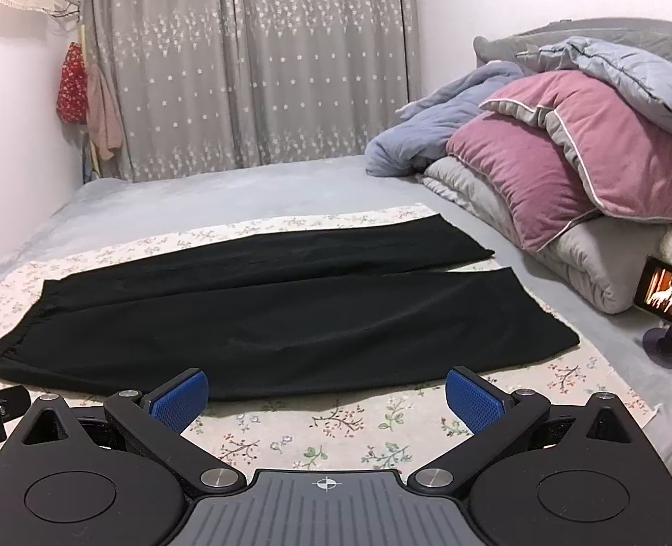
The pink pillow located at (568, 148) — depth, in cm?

43.0 cm

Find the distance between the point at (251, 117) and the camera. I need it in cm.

223.9 cm

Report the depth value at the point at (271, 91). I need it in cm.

221.5 cm

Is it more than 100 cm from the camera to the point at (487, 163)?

no

